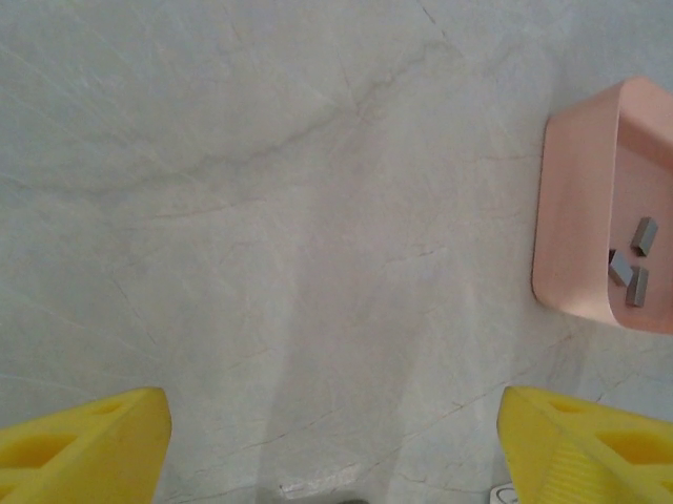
- Tell me how far into the scene the table near x=262, y=209 sits, measured from the camera.
- About 15.7 centimeters
- Tell me how far into the scene the pink tray near x=578, y=209 sits, measured from the camera.
- About 21.1 centimeters
- Tell me how far into the scene point x=211, y=364 sits, measured from the camera.
- About 14.7 centimeters
- Tell me how far into the scene point x=551, y=50 sits, measured from the camera.
- About 24.6 centimeters
- Tell me how far into the scene point x=583, y=164 sits, measured from the camera.
- About 21.3 centimeters
- Tell me how far into the scene point x=425, y=446 sits, measured from the camera.
- About 19.5 centimeters
- Is point x=590, y=119 nearer to the camera than point x=40, y=170, or the other way round?
- Point x=40, y=170
- Along the viewing direction, how far away is point x=409, y=352?
- About 19.1 centimeters
